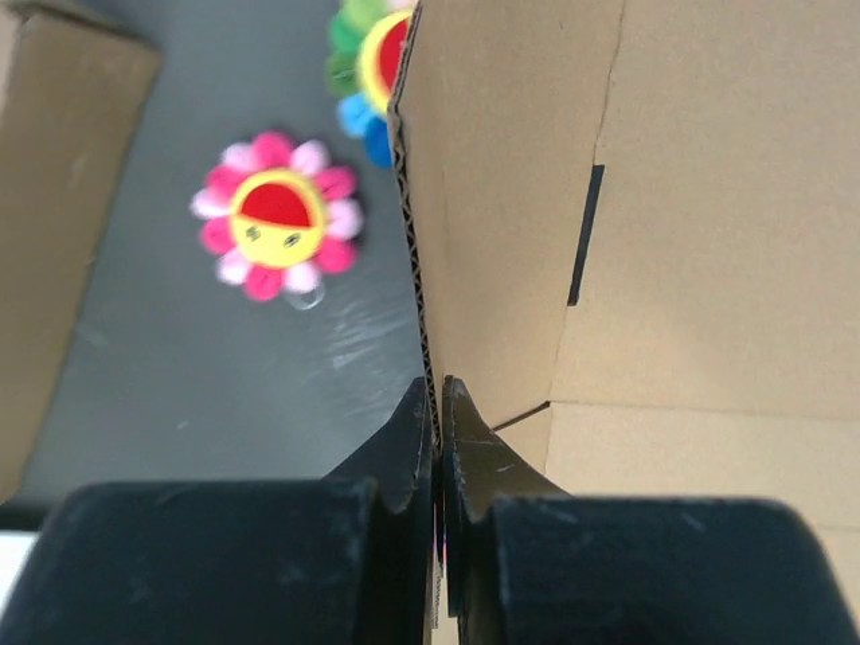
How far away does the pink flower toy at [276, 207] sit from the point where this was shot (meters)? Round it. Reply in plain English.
The z-distance from the camera to the pink flower toy at [276, 207] is 0.21 meters.
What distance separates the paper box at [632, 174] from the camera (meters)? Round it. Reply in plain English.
Measured from the camera, the paper box at [632, 174] is 0.18 meters away.
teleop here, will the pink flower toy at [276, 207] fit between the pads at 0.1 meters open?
Yes
